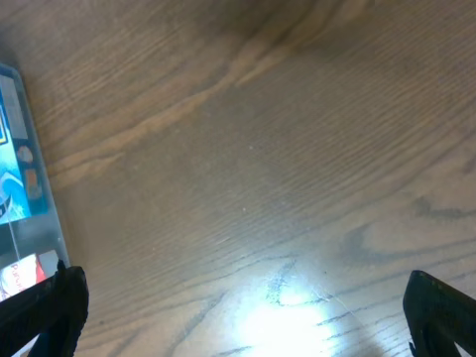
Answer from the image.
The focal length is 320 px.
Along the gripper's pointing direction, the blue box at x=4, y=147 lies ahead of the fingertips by 0.25 m.
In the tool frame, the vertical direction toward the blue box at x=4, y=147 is down.
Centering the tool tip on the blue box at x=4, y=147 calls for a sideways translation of 0.26 m to the left.
